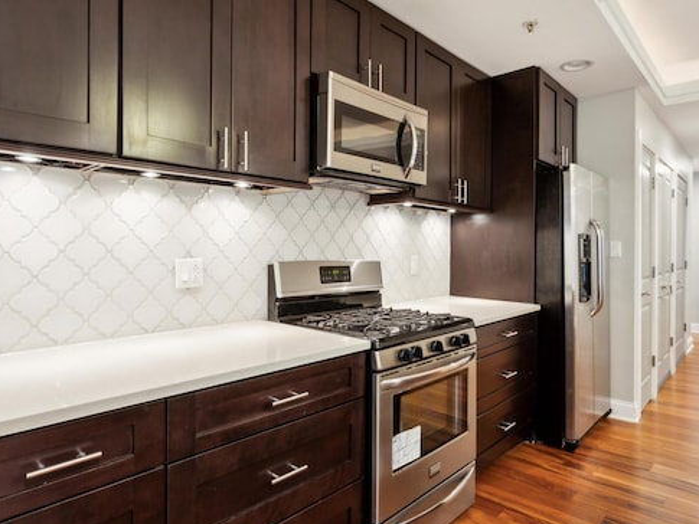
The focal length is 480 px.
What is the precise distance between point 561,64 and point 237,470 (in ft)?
9.77

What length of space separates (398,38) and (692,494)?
2775 millimetres

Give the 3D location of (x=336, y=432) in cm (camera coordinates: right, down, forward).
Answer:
(-5, 60, 171)

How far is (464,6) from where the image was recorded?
2.34 meters

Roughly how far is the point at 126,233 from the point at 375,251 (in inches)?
57.9

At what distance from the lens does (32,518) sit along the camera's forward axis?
1.01 m

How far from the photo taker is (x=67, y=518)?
106 cm

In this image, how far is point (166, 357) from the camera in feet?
4.87

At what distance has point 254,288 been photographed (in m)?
2.19

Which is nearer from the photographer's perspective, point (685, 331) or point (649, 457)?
point (649, 457)

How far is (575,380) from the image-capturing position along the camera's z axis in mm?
3058

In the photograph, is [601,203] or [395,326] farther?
[601,203]

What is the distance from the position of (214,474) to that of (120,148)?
0.99m

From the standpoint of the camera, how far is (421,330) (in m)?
2.01

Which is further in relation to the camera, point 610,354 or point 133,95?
point 610,354

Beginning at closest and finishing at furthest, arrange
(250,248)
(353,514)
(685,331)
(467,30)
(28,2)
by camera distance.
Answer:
(28,2)
(353,514)
(250,248)
(467,30)
(685,331)

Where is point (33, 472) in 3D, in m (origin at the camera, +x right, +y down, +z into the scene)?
(-0.67, 0.45, 1.00)

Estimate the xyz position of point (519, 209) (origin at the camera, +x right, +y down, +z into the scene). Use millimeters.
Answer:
(1106, -346, 3177)

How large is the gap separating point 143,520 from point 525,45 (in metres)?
2.89

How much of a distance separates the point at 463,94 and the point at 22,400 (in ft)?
9.09

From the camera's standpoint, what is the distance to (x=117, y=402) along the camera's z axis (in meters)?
1.13

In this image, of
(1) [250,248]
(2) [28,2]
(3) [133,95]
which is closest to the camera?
(2) [28,2]

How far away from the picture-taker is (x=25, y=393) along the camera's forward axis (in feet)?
3.65
